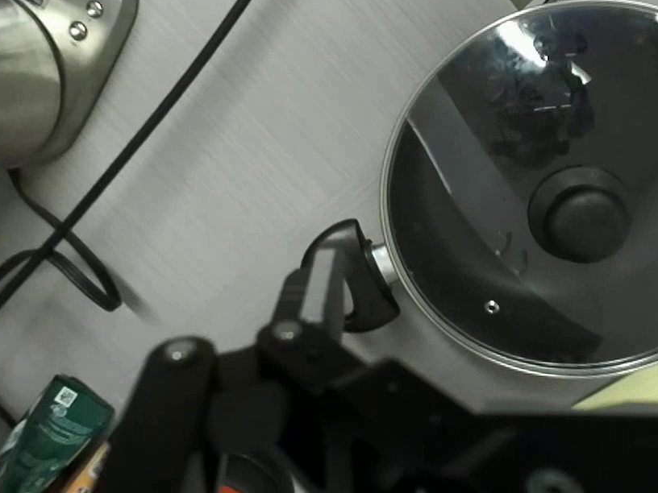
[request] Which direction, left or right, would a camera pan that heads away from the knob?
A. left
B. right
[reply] A
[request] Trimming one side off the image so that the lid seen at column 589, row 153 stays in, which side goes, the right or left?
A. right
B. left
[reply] B
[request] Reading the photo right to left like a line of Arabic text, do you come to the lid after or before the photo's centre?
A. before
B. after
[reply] A
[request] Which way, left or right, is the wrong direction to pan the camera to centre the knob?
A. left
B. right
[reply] A
